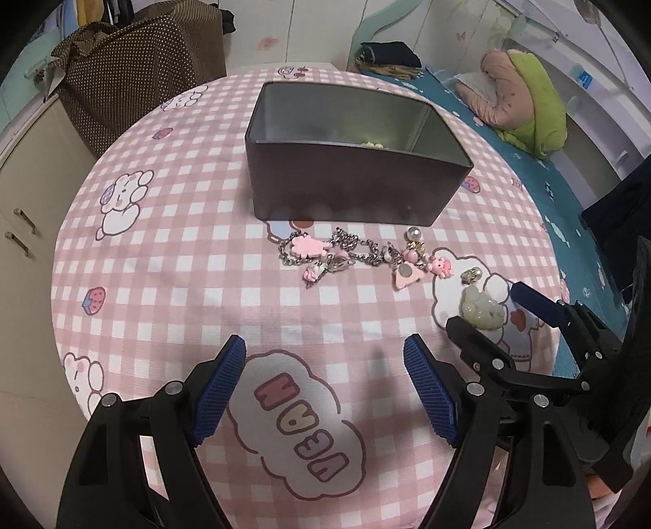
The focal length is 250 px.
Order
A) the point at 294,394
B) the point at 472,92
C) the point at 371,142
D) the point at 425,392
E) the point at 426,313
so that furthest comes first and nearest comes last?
the point at 472,92 → the point at 371,142 → the point at 426,313 → the point at 294,394 → the point at 425,392

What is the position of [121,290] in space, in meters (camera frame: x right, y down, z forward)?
(-0.146, 0.012, 0.135)

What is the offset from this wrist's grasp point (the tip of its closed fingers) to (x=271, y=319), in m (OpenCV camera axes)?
(-0.032, -0.007, 0.015)

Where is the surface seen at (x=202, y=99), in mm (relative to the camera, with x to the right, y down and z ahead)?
(-170, -237, 253)

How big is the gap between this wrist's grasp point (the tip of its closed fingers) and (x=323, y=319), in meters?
0.02

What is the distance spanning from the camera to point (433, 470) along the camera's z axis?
0.11m

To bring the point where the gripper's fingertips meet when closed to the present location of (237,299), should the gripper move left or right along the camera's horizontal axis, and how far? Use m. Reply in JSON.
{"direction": "left", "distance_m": 0.055}

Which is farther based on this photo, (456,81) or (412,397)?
(456,81)

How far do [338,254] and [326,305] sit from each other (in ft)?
0.12

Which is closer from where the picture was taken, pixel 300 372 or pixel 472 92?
pixel 300 372

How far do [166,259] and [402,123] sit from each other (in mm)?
228

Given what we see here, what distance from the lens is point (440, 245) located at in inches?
7.39

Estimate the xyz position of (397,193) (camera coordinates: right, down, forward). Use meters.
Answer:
(0.047, -0.053, 0.157)

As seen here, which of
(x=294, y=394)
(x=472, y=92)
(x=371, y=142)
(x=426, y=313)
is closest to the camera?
(x=294, y=394)

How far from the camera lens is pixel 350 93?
0.554 ft

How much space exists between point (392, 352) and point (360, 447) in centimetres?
6.2

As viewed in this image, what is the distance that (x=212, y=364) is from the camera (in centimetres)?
8.7

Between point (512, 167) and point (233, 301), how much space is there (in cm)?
122.7

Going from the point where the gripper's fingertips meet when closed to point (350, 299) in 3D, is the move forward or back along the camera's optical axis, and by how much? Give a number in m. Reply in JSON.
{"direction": "forward", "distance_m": 0.027}

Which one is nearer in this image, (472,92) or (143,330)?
(143,330)

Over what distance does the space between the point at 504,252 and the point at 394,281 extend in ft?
0.43

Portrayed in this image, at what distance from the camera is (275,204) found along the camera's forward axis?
0.16 meters

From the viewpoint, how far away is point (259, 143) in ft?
0.38

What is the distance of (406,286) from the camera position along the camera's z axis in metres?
0.17

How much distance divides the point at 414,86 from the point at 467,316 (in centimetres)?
138.7

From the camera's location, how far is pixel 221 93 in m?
0.26

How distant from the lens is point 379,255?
0.569 ft
